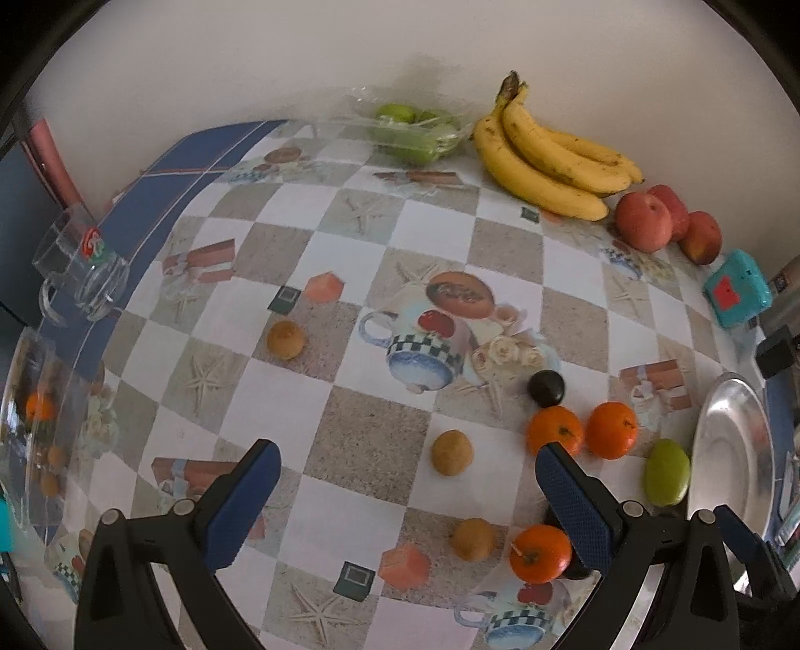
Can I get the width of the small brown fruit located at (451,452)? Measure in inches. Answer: approx. 1.0 inches
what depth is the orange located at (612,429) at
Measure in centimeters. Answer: approx. 16.1 centimeters
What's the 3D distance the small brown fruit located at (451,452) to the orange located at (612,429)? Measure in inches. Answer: approx. 4.3 inches
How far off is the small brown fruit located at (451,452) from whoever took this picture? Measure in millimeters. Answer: approx. 163 millimeters
